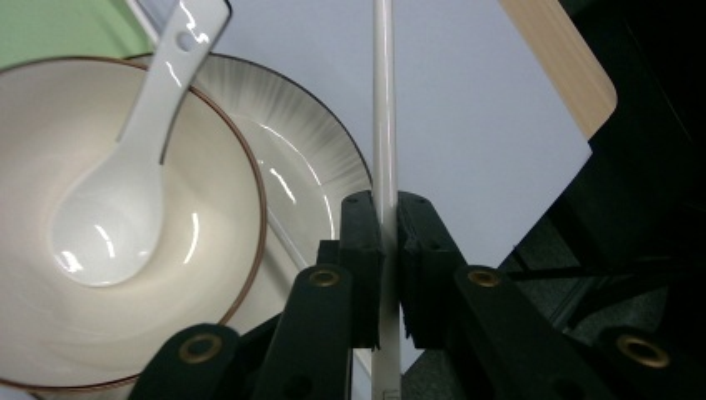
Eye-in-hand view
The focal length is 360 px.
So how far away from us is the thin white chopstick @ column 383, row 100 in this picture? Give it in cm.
9.4 cm
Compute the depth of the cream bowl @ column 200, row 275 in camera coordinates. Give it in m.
0.178 m
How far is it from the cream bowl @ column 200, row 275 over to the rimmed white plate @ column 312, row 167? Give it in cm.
8.3 cm
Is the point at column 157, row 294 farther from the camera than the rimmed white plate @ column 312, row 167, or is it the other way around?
The rimmed white plate @ column 312, row 167
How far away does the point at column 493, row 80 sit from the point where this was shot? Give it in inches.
11.0 in
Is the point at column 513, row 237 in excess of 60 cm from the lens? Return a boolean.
False
